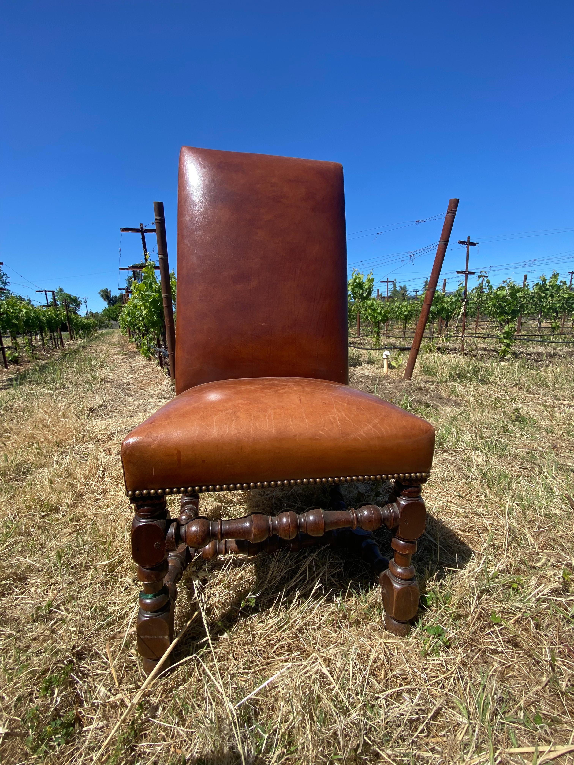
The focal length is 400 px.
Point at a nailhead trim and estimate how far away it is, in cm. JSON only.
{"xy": [273, 484], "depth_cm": 68.6}
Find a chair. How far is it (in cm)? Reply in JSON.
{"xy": [267, 388], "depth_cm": 78.7}
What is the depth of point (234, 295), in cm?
98.5
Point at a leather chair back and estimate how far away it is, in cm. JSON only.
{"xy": [260, 268], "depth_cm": 100.0}
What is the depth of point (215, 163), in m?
1.003
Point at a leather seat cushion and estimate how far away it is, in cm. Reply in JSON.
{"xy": [273, 434], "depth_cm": 66.1}
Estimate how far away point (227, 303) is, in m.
0.980
